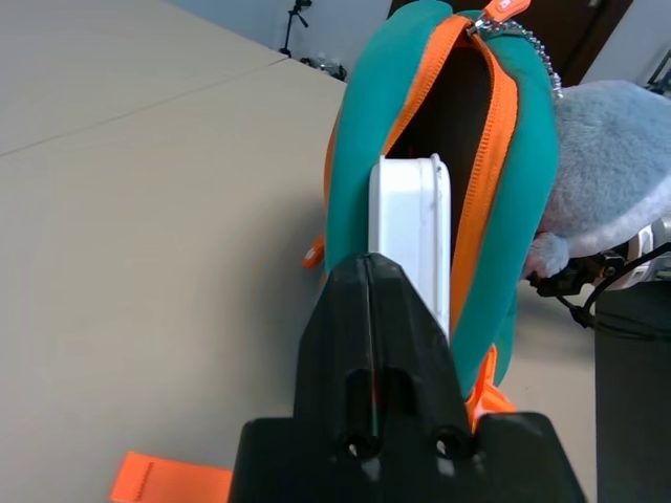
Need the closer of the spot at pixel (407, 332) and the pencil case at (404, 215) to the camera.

The spot at pixel (407, 332).

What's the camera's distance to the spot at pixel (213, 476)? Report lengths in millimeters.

240 mm.

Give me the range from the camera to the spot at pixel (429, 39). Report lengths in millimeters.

176 mm.

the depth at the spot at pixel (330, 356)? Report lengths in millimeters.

78 mm.

